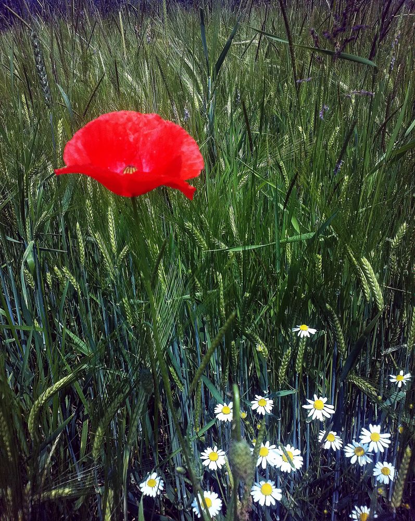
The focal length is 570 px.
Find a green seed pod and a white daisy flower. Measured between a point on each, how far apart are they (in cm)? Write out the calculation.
Green seed pod: pixel (240, 459), depth ≈ 27.7 cm
White daisy flower: pixel (319, 408), depth ≈ 45.1 cm
Offset in the image plane ≈ 7.5 cm
Depth offset = 45.1 − 27.7 = 17.4 cm
Straight-line distance = √(offset in the image plane² + depth offset²) = √(7.5² + 17.4²) = 18.9 cm
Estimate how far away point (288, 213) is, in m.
0.462
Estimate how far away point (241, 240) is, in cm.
44.4
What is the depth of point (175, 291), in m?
0.408
